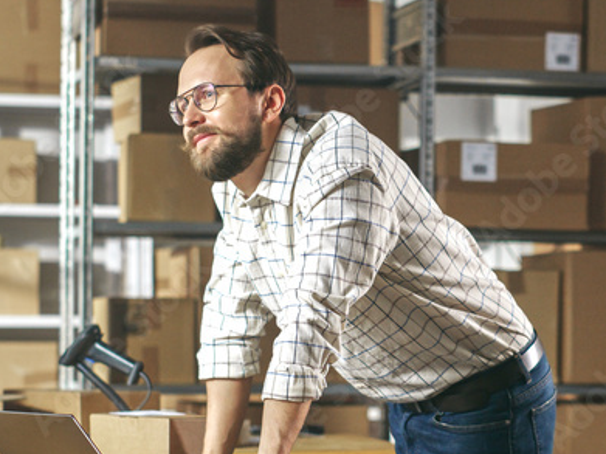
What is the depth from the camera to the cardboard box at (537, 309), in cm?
422.7
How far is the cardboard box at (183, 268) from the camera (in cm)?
427.3
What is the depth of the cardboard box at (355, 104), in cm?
424.2
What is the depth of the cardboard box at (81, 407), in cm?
320.7
